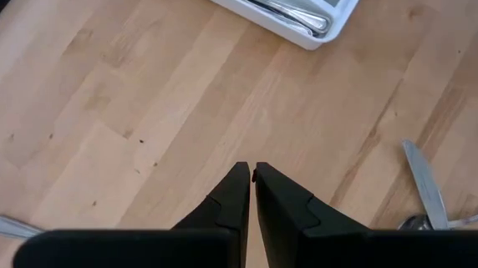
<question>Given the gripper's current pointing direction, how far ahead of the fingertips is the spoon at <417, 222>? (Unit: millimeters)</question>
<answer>132 mm</answer>
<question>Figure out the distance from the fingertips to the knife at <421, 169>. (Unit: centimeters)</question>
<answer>26.8 cm</answer>
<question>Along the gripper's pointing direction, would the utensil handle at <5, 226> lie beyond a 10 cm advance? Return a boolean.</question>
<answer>true</answer>
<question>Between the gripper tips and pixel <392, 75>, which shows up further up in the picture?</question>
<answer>pixel <392, 75></answer>
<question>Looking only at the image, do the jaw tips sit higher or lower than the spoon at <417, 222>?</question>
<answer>higher</answer>
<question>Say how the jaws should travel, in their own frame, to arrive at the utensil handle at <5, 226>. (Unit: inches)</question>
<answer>left: 10.9 in, down: 6.4 in and forward: 6.4 in</answer>
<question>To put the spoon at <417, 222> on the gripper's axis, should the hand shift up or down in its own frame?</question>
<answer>down</answer>
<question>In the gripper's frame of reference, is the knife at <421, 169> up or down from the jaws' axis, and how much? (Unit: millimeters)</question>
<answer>down: 84 mm</answer>
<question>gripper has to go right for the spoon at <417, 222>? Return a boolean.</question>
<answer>true</answer>
